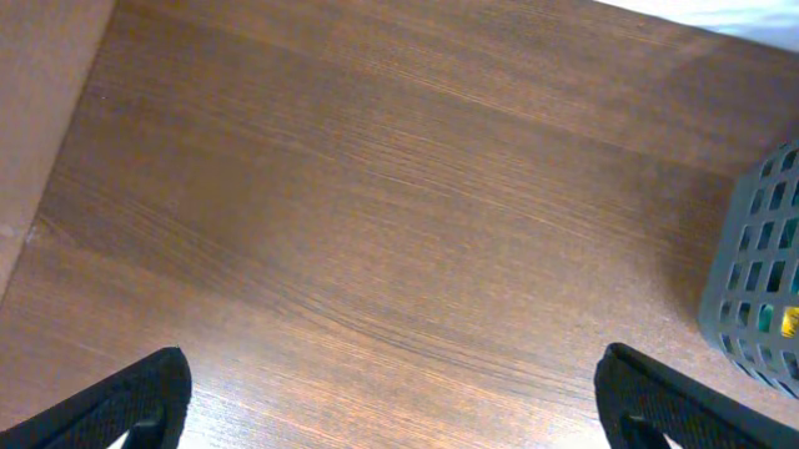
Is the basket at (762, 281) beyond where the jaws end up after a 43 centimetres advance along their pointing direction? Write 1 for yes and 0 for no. 0
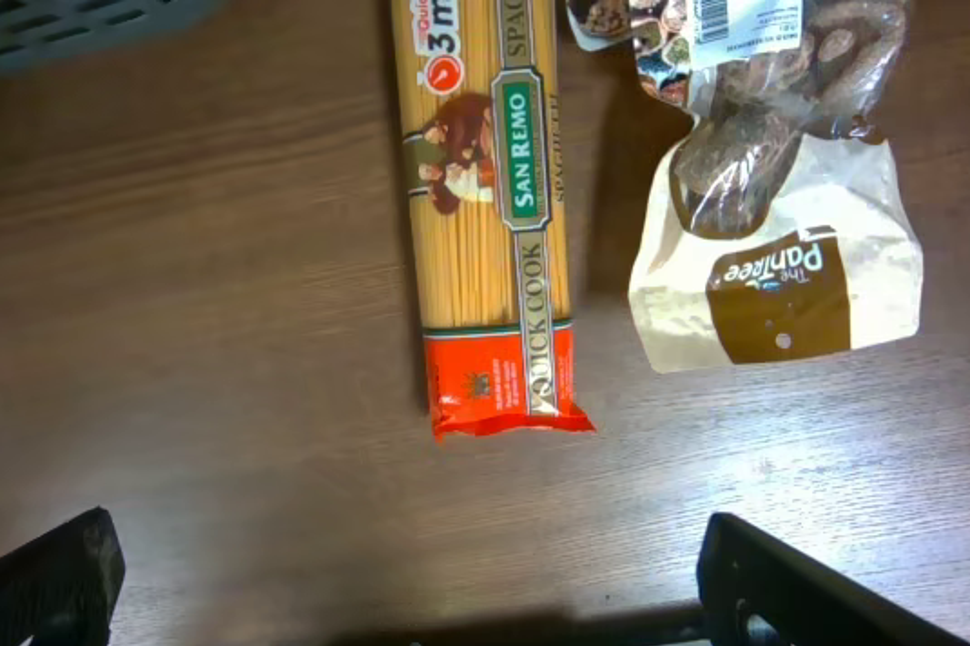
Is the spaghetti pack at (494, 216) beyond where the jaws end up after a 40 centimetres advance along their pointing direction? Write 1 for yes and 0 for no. 0
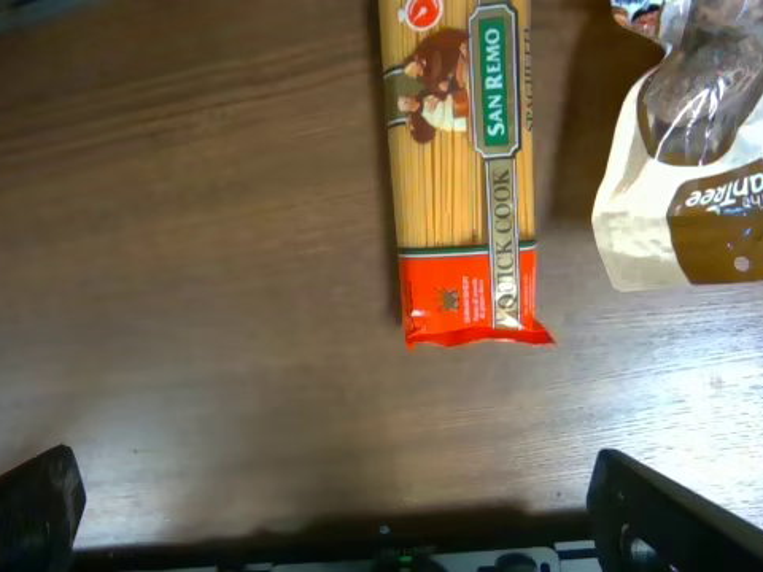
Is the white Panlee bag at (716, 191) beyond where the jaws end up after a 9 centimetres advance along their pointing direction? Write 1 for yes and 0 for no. 1
